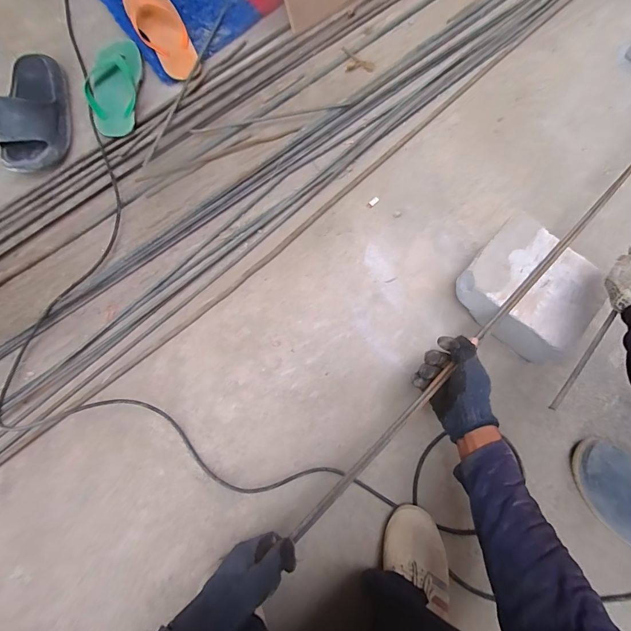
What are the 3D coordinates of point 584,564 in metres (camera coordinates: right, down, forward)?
(0.429, 0.395, 0.511)

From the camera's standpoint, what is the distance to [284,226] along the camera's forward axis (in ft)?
2.17

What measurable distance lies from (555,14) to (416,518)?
3.970 feet

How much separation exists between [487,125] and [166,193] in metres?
0.72

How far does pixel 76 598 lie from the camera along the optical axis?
1.803 ft

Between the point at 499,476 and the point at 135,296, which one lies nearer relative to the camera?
the point at 499,476

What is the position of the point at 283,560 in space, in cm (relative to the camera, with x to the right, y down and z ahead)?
(-4.0, 32.1, 44.6)

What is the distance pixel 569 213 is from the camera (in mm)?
634

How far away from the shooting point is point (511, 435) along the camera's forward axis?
0.56 metres

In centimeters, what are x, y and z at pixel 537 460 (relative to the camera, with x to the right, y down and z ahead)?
(37.8, 24.5, 54.5)

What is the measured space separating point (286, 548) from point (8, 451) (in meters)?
0.51

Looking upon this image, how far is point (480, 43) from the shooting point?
0.77 meters

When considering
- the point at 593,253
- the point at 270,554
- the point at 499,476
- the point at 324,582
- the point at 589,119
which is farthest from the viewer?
the point at 589,119

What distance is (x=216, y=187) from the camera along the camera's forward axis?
68.6 centimetres

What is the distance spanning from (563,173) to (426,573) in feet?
2.60

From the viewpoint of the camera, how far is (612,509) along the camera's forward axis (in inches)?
19.29

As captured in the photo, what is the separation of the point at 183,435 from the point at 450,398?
44.1 centimetres

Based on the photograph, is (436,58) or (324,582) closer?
(324,582)

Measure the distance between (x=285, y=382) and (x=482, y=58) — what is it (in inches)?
34.67

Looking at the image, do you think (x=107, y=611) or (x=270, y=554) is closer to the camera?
(x=270, y=554)

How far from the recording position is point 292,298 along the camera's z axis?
631mm

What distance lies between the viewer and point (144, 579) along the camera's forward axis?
21.23 inches

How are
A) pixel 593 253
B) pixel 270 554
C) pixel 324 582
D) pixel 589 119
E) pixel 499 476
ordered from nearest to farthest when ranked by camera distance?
1. pixel 499 476
2. pixel 270 554
3. pixel 324 582
4. pixel 593 253
5. pixel 589 119
